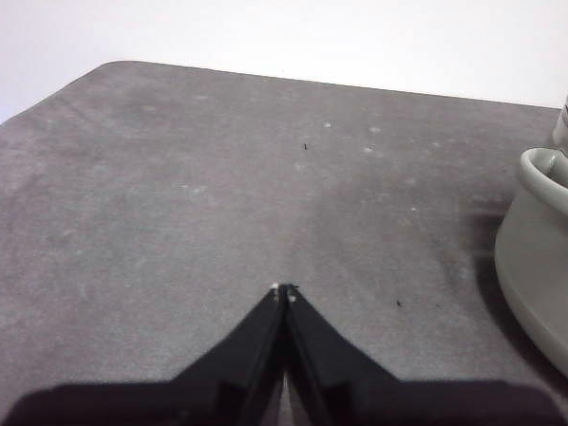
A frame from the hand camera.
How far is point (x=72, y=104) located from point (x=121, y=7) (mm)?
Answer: Around 240 millimeters.
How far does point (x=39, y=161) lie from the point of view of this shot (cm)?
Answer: 42.2 centimeters.
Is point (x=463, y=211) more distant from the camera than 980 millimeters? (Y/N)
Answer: N
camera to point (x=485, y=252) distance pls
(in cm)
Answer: 36.7 centimeters or so.
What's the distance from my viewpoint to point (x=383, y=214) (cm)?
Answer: About 40.2 centimeters from the camera.
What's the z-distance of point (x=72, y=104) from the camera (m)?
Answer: 0.551 meters.
